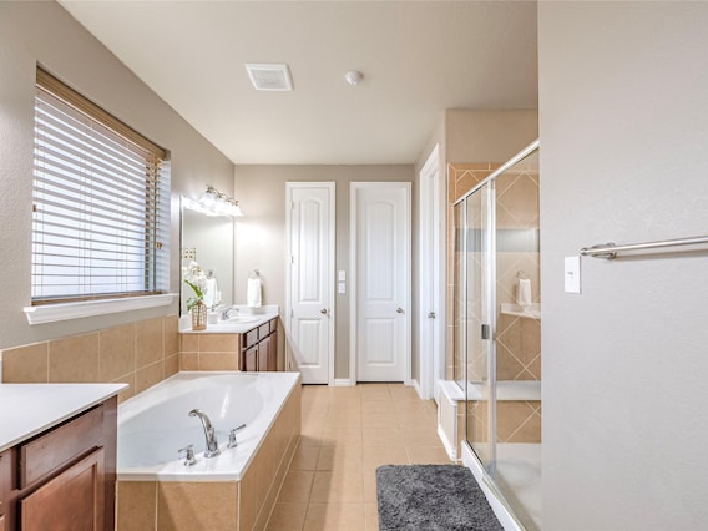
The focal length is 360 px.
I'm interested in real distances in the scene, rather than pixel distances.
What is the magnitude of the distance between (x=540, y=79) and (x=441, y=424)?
2.37 meters

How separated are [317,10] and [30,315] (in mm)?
1867

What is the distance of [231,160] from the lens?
4019mm

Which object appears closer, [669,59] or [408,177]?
[669,59]

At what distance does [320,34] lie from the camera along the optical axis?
6.12 feet

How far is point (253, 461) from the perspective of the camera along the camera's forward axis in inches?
61.9

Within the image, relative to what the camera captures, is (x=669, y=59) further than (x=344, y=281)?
No

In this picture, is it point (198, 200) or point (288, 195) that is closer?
point (198, 200)

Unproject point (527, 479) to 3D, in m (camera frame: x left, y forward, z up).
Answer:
(-0.88, 1.77, -1.08)

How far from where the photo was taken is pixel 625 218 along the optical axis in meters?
0.89

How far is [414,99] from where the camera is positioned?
255cm

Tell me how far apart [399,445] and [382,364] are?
1495 millimetres

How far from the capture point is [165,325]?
2593 millimetres

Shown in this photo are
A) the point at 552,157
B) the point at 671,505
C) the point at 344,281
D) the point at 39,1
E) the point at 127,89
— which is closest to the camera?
the point at 671,505

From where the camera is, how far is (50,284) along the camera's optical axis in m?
1.73

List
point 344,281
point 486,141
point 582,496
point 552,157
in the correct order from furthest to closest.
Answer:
point 344,281
point 486,141
point 552,157
point 582,496

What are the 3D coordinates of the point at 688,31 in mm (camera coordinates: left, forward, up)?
(-683, 702, 477)

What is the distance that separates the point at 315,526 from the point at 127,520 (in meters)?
0.84

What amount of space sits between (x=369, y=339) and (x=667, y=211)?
11.5ft

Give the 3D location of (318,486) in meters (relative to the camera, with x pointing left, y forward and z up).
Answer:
(0.21, 2.11, -1.31)

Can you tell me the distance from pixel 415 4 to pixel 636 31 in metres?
1.13

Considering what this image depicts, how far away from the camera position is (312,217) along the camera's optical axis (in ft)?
13.4

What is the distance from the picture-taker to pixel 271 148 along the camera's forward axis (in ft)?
11.9
